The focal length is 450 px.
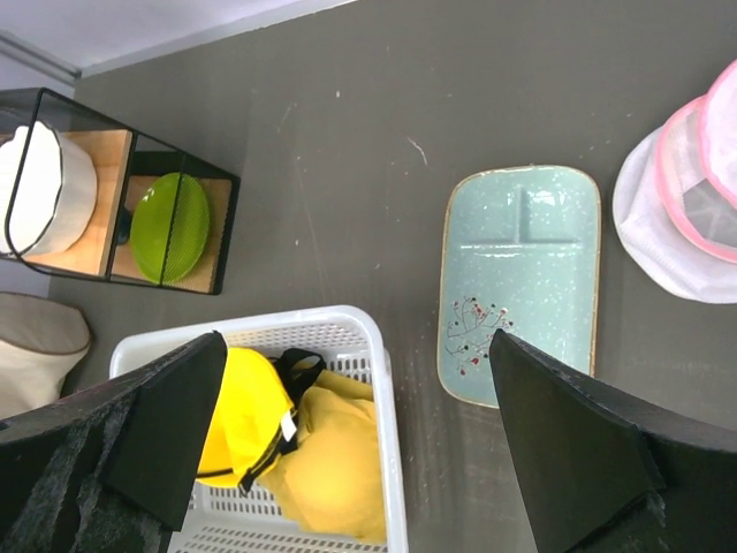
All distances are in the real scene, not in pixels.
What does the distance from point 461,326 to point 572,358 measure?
0.10 m

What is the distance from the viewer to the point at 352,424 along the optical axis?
44.8cm

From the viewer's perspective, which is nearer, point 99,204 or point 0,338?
point 99,204

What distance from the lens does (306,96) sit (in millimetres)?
569

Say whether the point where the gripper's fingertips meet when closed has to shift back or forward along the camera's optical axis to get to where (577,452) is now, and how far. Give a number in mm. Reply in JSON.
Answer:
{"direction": "back", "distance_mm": 59}

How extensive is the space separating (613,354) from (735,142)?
0.604ft

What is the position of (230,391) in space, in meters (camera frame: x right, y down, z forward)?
(-0.155, 0.125, 0.508)

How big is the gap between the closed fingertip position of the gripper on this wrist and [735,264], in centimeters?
31.8

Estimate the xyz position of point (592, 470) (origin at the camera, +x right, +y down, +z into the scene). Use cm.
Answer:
(4.2, 3.6, 8.4)

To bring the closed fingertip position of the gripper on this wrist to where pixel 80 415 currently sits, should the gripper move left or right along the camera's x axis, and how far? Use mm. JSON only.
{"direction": "left", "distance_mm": 48}

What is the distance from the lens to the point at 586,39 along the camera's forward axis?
1.393ft

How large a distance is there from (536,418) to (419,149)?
1.375 ft

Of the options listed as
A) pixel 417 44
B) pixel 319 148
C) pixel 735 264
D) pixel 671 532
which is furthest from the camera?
pixel 319 148

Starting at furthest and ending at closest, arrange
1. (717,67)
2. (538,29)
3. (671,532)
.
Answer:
(538,29) → (717,67) → (671,532)

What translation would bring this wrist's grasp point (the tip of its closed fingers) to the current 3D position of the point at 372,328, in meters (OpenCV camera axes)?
(0.007, 0.020, 0.229)

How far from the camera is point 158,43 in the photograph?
71.8 centimetres

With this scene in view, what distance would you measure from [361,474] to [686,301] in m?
0.33

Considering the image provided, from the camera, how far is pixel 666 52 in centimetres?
39.4

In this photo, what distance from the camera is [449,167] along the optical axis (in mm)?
472

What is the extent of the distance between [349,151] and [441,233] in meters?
0.15

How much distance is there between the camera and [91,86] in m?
0.79

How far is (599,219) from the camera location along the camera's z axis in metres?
0.38

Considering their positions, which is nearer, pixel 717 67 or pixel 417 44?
pixel 717 67

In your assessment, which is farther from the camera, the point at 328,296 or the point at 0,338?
the point at 0,338

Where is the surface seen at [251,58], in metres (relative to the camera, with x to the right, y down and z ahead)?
(-0.162, -0.307, 0.620)

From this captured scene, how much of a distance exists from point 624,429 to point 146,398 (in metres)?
0.09

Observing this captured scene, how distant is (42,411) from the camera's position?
0.275 feet
